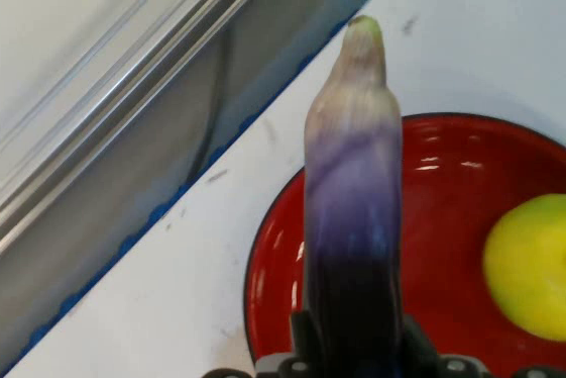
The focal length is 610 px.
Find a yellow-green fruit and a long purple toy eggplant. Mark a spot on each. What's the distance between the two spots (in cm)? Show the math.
Yellow-green fruit: at (524, 256), depth ≈ 33.7 cm
Long purple toy eggplant: at (354, 122), depth ≈ 15.3 cm
Difference in the image plane ≈ 13.1 cm
Depth difference = 33.7 − 15.3 = 18.4 cm
Distance = √(difference in the image plane² + depth difference²) = √(13.1² + 18.4²) = 22.6 cm
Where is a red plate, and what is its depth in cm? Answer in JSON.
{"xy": [470, 166], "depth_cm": 41.5}
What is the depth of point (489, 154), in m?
0.41
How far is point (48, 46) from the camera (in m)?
0.49
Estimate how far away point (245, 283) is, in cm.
43.0
